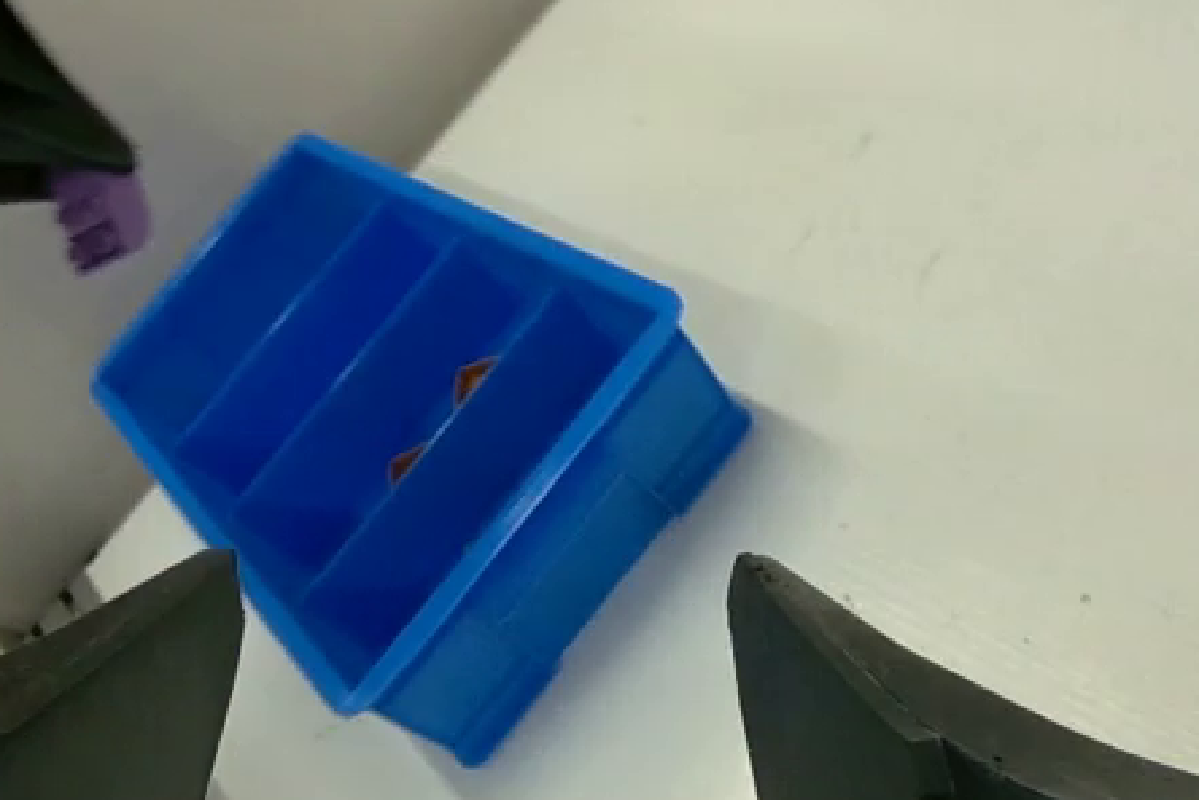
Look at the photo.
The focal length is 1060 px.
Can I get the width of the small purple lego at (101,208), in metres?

0.033 m

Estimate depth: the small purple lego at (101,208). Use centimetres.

41.9 cm

